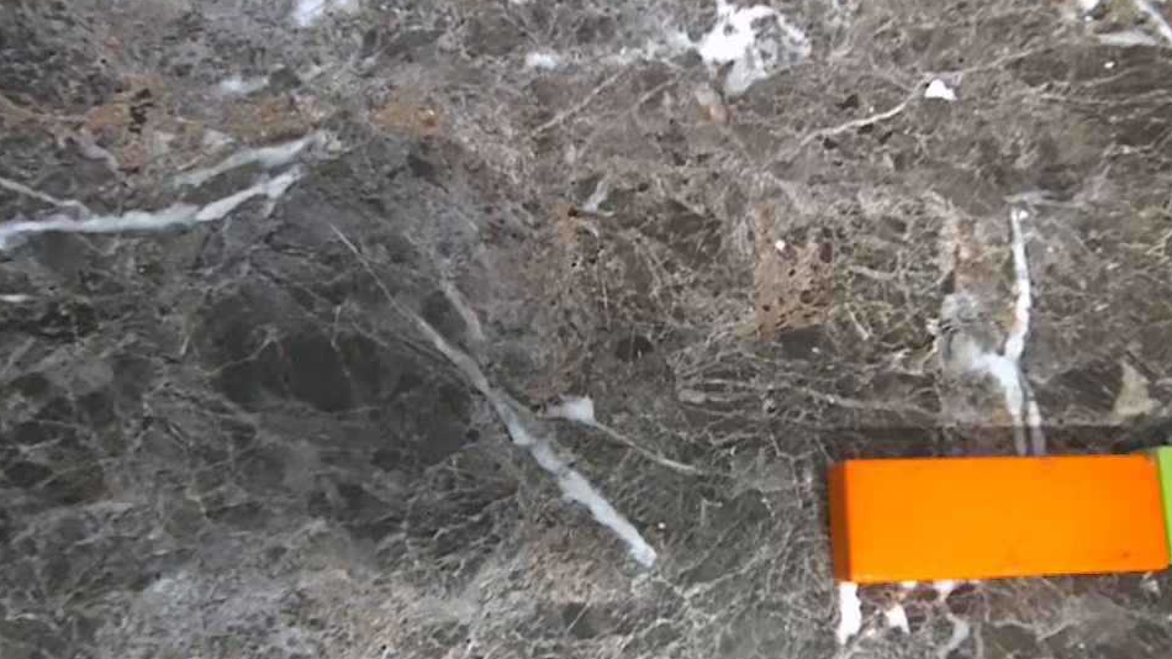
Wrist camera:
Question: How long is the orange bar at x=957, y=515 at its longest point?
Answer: 3.6 in.

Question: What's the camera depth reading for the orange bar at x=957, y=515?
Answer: 8.4 in.

